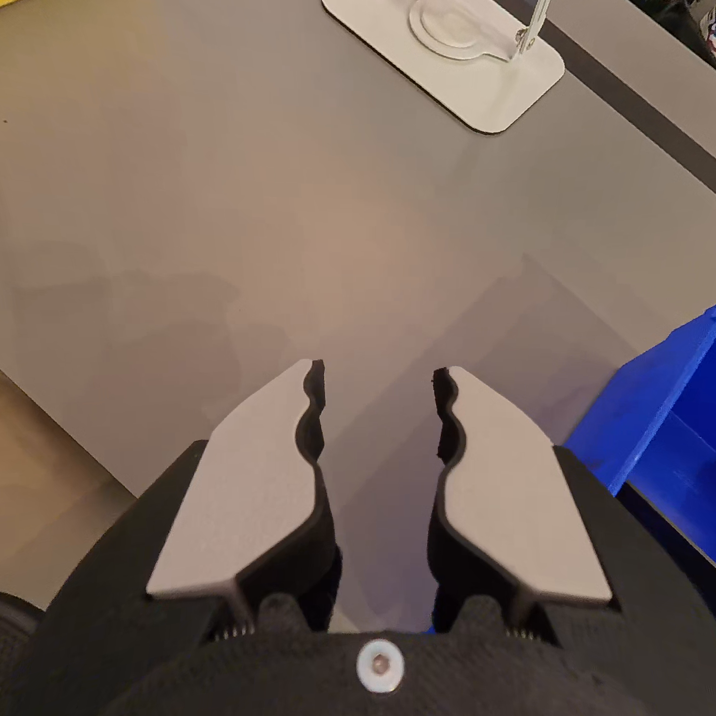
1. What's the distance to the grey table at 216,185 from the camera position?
roughly 322 millimeters
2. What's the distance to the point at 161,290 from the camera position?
roughly 283 millimeters
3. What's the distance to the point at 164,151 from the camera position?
roughly 327 millimeters
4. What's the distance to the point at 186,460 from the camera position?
roughly 86 millimeters
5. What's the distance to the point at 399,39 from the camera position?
roughly 414 millimeters
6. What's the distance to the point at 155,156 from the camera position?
roughly 324 millimeters
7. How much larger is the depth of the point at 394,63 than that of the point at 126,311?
roughly 126 millimeters
